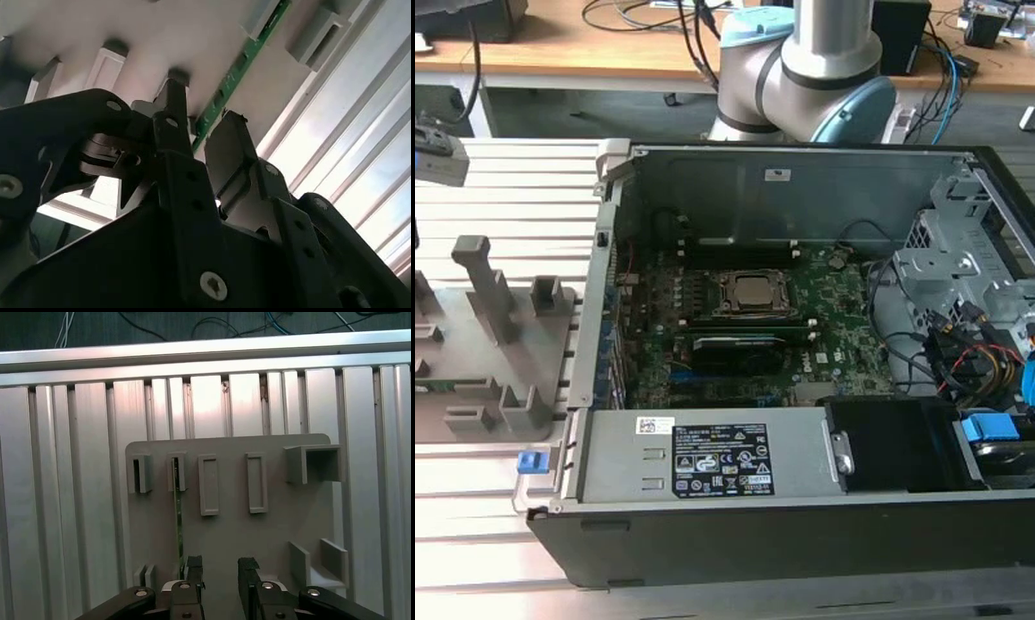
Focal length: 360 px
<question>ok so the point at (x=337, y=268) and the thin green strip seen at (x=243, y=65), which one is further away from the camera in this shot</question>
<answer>the thin green strip seen at (x=243, y=65)</answer>
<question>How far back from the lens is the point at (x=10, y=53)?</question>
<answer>227mm</answer>
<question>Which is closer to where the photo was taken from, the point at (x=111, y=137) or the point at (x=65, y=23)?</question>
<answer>the point at (x=111, y=137)</answer>
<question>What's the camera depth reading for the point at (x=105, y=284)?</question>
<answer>65mm</answer>
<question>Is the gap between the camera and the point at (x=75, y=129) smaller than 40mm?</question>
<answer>no</answer>
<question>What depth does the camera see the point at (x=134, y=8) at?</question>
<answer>218mm</answer>
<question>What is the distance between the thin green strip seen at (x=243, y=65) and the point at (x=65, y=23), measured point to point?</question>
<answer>120mm</answer>
